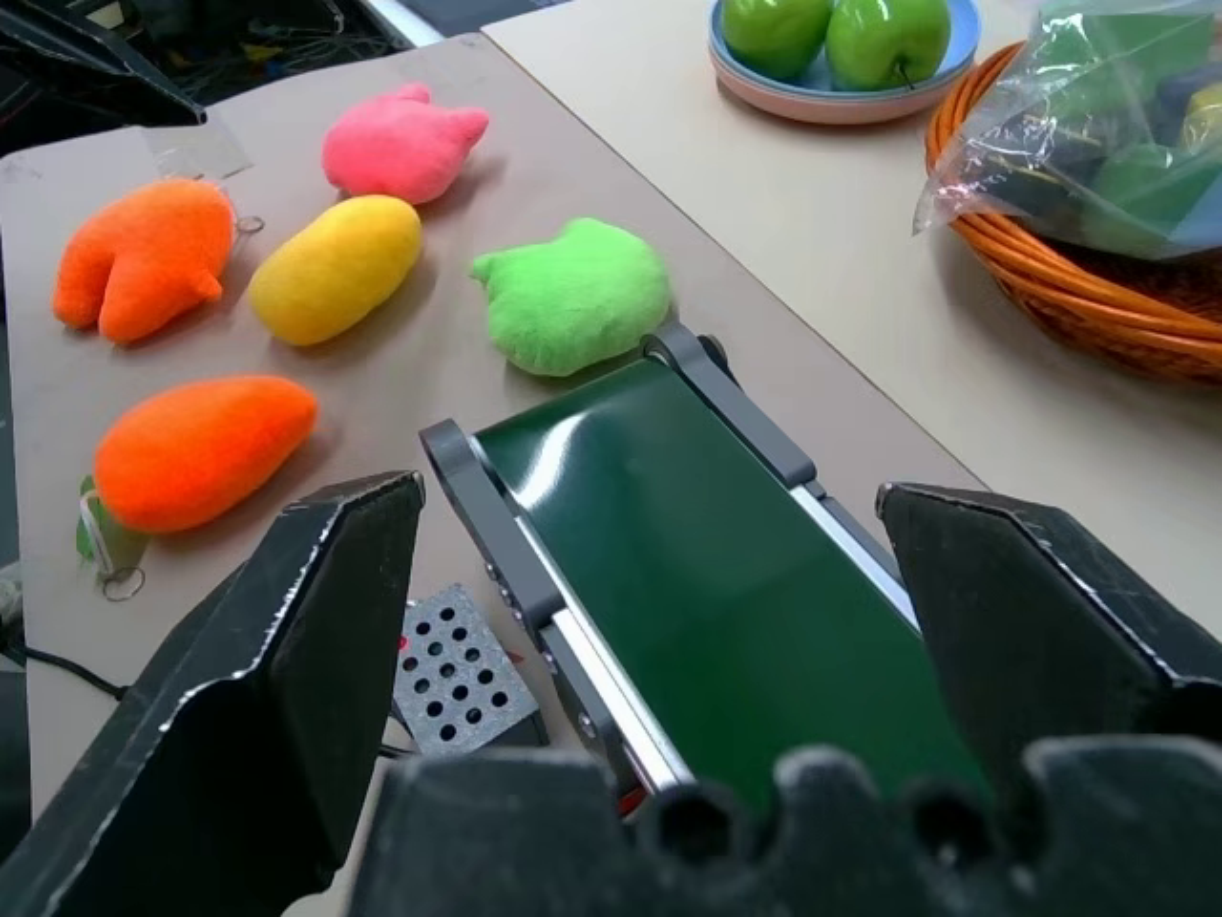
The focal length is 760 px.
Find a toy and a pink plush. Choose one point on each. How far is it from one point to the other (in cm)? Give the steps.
Toy: pixel (144, 256), depth ≈ 40.6 cm
Pink plush: pixel (405, 144), depth ≈ 45.3 cm
Gap across the image ≈ 15.2 cm
Depth gap = 45.3 - 40.6 = 4.7 cm
Distance = √(gap across the image² + depth gap²) = √(15.2² + 4.7²) = 15.9 cm
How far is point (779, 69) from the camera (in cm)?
51.4
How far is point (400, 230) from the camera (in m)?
0.413
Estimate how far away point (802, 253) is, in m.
0.437
